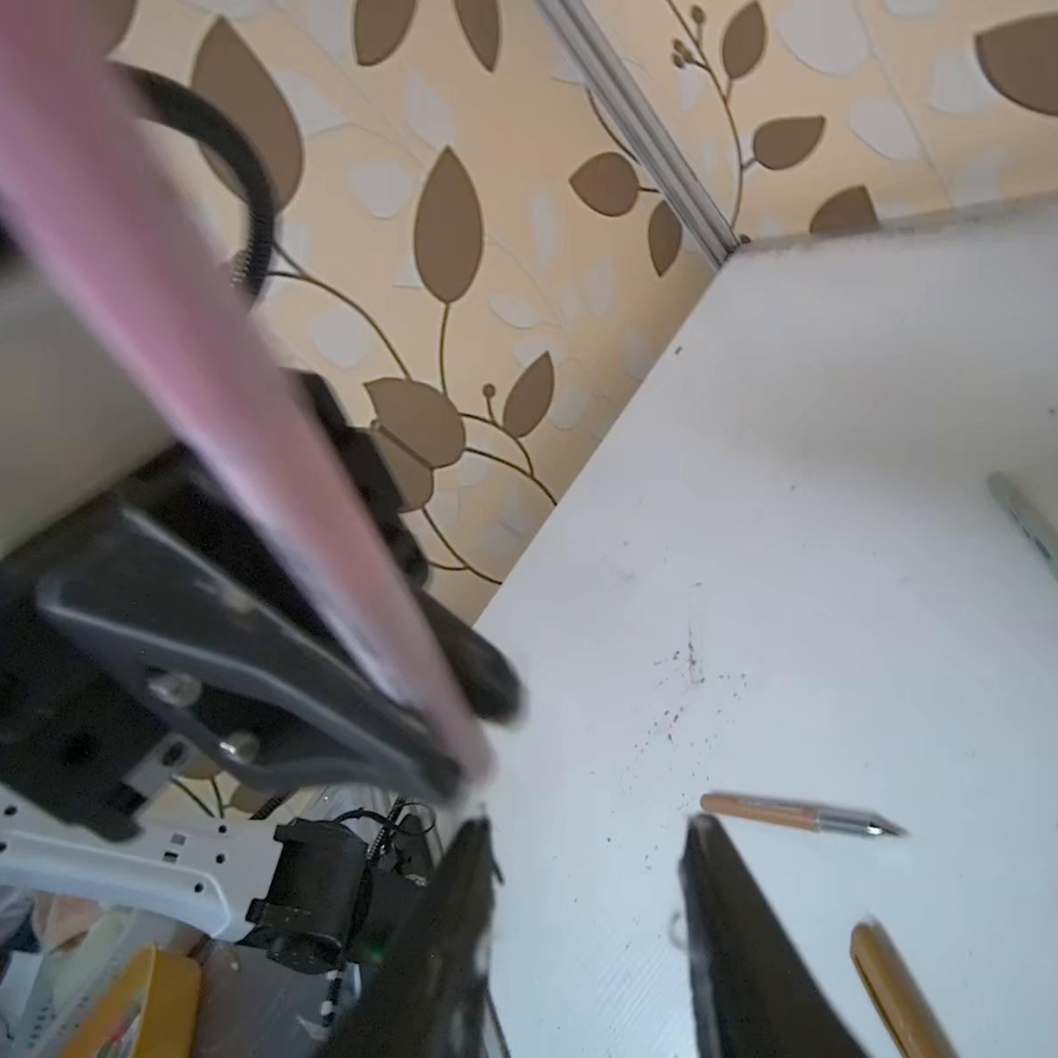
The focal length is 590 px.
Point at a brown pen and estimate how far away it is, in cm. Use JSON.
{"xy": [793, 813], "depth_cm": 34.9}
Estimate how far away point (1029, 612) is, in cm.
32.5
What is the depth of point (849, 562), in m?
0.42
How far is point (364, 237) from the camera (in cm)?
64.9
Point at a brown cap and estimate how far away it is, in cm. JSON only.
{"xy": [899, 993], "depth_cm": 27.4}
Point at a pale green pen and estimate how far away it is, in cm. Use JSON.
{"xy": [1057, 560], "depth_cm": 32.8}
